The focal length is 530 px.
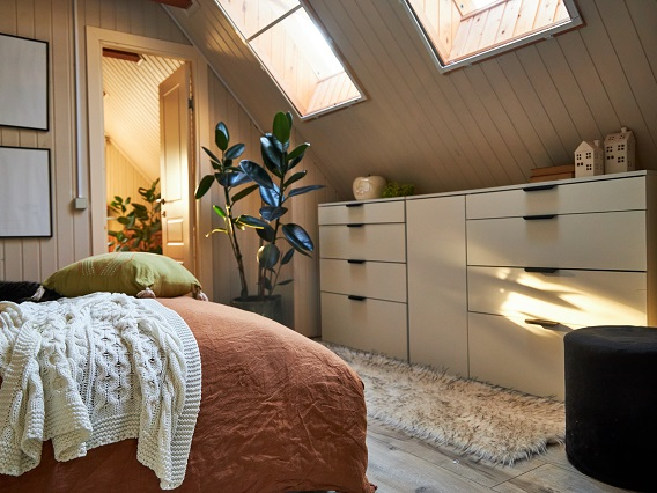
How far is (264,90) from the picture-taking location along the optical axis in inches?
141

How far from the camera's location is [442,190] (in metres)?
3.24

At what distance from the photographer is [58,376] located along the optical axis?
1.06 m

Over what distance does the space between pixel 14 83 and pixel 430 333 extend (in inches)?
108

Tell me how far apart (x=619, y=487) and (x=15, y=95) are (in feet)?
11.1

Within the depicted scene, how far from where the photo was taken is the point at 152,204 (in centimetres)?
575

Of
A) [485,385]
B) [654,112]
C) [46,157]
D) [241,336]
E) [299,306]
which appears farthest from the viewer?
[299,306]

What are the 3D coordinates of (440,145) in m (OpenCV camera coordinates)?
(0.63, -0.57, 2.97)

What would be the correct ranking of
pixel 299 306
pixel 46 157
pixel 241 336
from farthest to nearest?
pixel 299 306 → pixel 46 157 → pixel 241 336

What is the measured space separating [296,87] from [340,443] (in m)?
2.65

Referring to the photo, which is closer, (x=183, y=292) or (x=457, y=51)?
(x=183, y=292)

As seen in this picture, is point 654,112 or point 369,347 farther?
point 369,347

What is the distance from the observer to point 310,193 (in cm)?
379

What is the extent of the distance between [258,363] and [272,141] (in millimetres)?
2166

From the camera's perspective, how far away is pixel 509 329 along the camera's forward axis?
97.2 inches

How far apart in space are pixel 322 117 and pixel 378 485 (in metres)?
2.42

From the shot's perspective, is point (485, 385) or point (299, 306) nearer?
point (485, 385)

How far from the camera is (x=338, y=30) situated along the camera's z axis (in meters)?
2.85

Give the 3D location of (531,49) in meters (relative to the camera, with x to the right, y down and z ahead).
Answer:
(0.87, -0.85, 2.27)

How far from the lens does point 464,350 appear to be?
8.78ft

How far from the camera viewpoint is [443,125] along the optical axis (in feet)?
9.35

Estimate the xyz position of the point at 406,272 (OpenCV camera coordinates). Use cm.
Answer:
(44, 15, 300)

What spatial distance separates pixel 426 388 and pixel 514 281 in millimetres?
644
